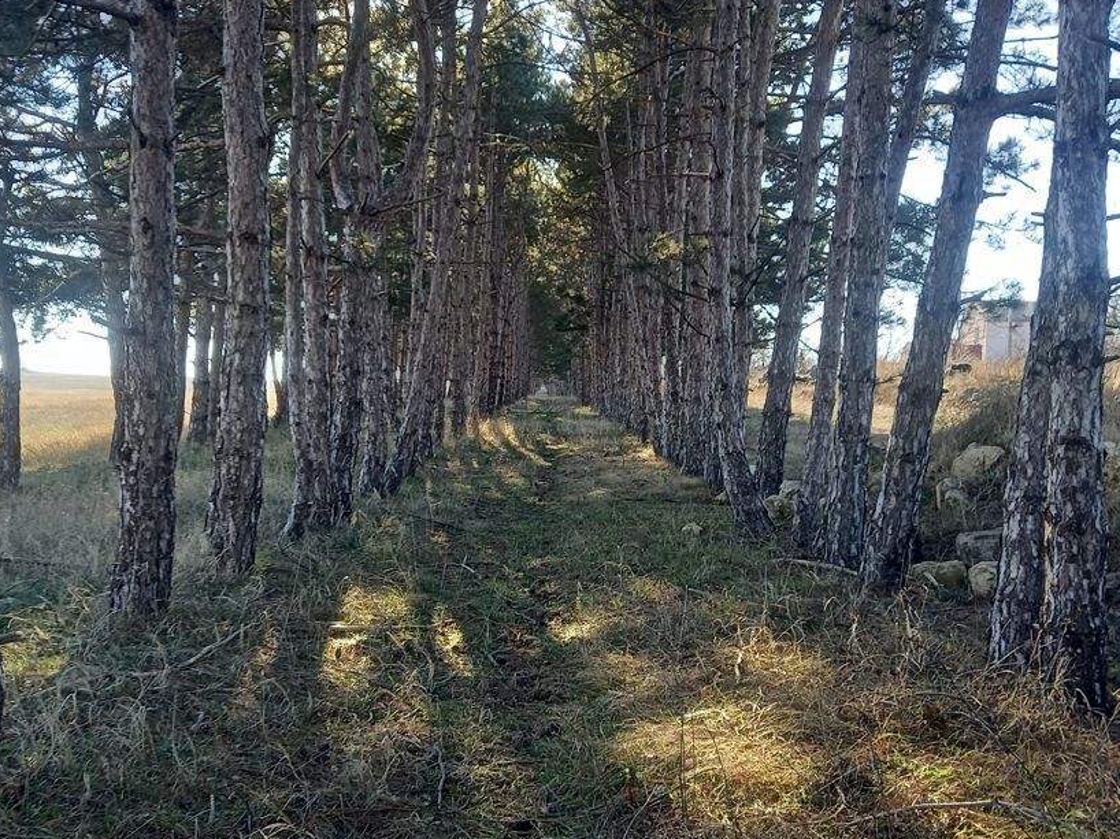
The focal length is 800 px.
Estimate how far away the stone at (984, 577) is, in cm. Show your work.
Edge pixels: (985, 560), (985, 600)
Physical span ~ 34.0 cm
Span in the image = 600 - 560 = 40 px
Distance from the camera = focal length * physical span / span in the image = 800 * 34.0 / 40 = 680.0 cm
